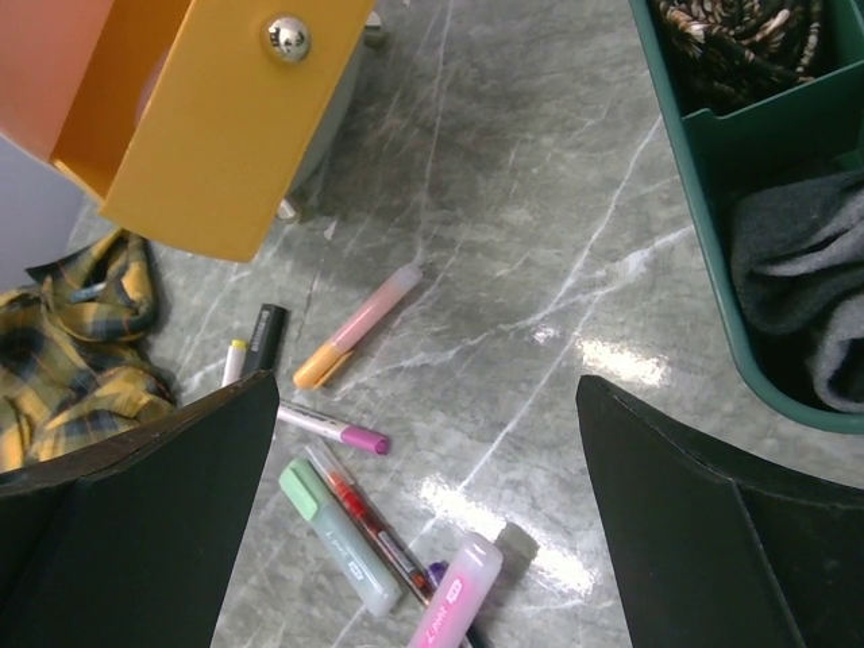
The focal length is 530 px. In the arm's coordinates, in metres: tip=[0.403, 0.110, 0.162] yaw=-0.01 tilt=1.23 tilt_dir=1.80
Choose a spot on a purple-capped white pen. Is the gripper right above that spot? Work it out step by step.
Purple-capped white pen: pixel (313, 421)
Where the gripper would land: (599, 426)
Error right in the image ≈ -0.195 m
Error up in the image ≈ 0.011 m
Image right, in the arm's axes = (cos(yaw), sin(yaw)) = (cos(-0.01), sin(-0.01)) = (1.000, -0.010)
Image up, in the arm's axes = (-sin(yaw), cos(yaw)) = (0.010, 1.000)
Move = error right × image right + error up × image up = -0.195 × (1.000, -0.010) + 0.011 × (0.010, 1.000) = (-0.195, 0.013) m
Target = tip + move = (0.403, 0.110) + (-0.195, 0.013) = (0.208, 0.123) m
Length of the move = √((-0.195)² + 0.013²) = 0.195 m
Lined up (within 0.02 m)? 0.195 ≥ 0.02, so no
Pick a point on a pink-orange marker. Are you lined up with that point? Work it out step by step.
Pink-orange marker: pixel (338, 350)
Where the gripper would land: (599, 426)
Error right in the image ≈ -0.165 m
Error up in the image ≈ 0.055 m
Image right, in the arm's axes = (cos(yaw), sin(yaw)) = (cos(-0.01), sin(-0.01)) = (1.000, -0.010)
Image up, in the arm's axes = (-sin(yaw), cos(yaw)) = (0.010, 1.000)
Move = error right × image right + error up × image up = -0.165 × (1.000, -0.010) + 0.055 × (0.010, 1.000) = (-0.164, 0.057) m
Target = tip + move = (0.403, 0.110) + (-0.164, 0.057) = (0.239, 0.167) m
Length of the move = √((-0.164)² + 0.057²) = 0.174 m
Lined up (within 0.02 m)? 0.174 ≥ 0.02, so no
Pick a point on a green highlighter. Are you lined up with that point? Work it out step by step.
Green highlighter: pixel (358, 560)
Where the gripper would land: (599, 426)
Error right in the image ≈ -0.147 m
Error up in the image ≈ -0.073 m
Image right, in the arm's axes = (cos(yaw), sin(yaw)) = (cos(-0.01), sin(-0.01)) = (1.000, -0.010)
Image up, in the arm's axes = (-sin(yaw), cos(yaw)) = (0.010, 1.000)
Move = error right × image right + error up × image up = -0.147 × (1.000, -0.010) + (-0.073) × (0.010, 1.000) = (-0.148, -0.072) m
Target = tip + move = (0.403, 0.110) + (-0.148, -0.072) = (0.255, 0.038) m
Length of the move = √((-0.148)² + (-0.072)²) = 0.165 m
Lined up (within 0.02 m)? 0.165 ≥ 0.02, so no
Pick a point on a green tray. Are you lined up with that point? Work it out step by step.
Green tray: pixel (731, 155)
Where the gripper would land: (599, 426)
Error right in the image ≈ 0.079 m
Error up in the image ≈ 0.102 m
Image right, in the arm's axes = (cos(yaw), sin(yaw)) = (cos(-0.01), sin(-0.01)) = (1.000, -0.010)
Image up, in the arm's axes = (-sin(yaw), cos(yaw)) = (0.010, 1.000)
Move = error right × image right + error up × image up = 0.079 × (1.000, -0.010) + 0.102 × (0.010, 1.000) = (0.080, 0.101) m
Target = tip + move = (0.403, 0.110) + (0.080, 0.101) = (0.483, 0.211) m
Length of the move = √(0.080² + 0.101²) = 0.129 m
Lined up (within 0.02 m)? 0.129 ≥ 0.02, so no
